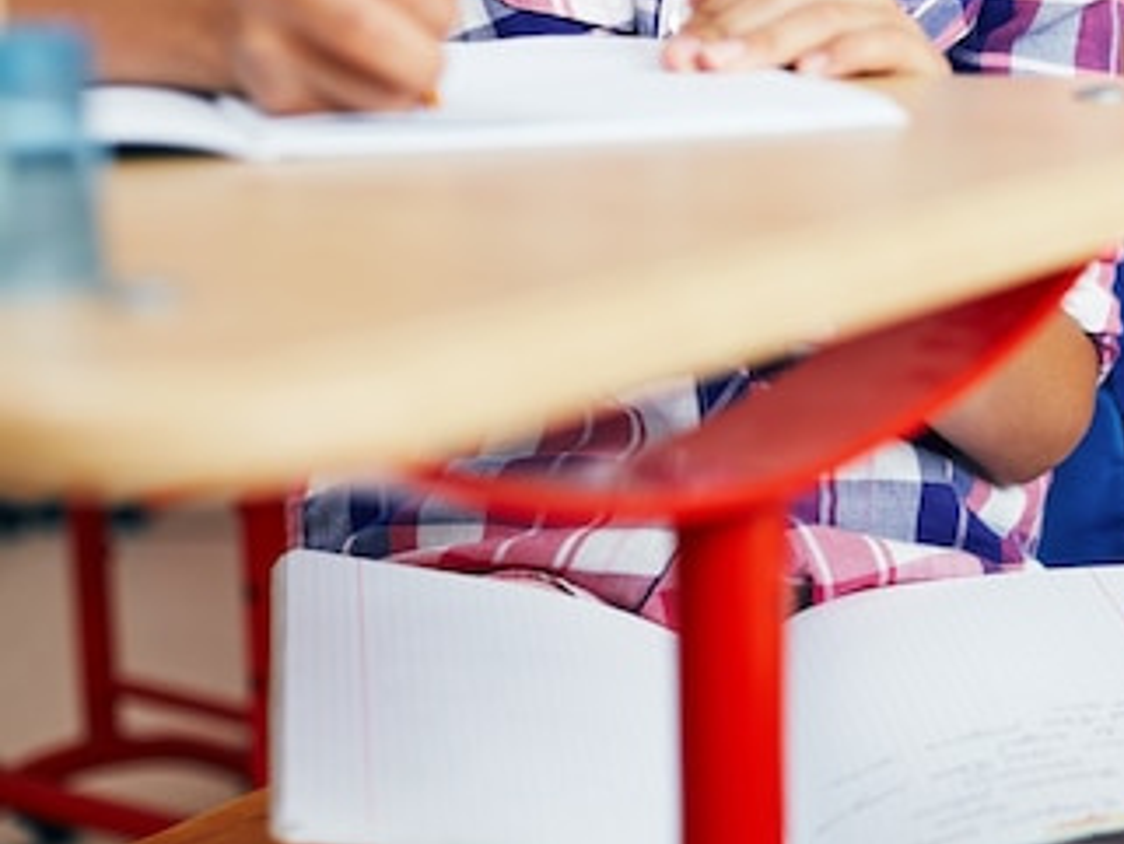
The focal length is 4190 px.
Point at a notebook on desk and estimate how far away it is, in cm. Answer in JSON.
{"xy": [509, 106], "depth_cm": 127.8}
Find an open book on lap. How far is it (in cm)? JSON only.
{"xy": [859, 730], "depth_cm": 137.7}
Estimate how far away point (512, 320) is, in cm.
102.0
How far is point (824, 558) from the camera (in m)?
1.49
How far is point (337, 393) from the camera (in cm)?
98.1
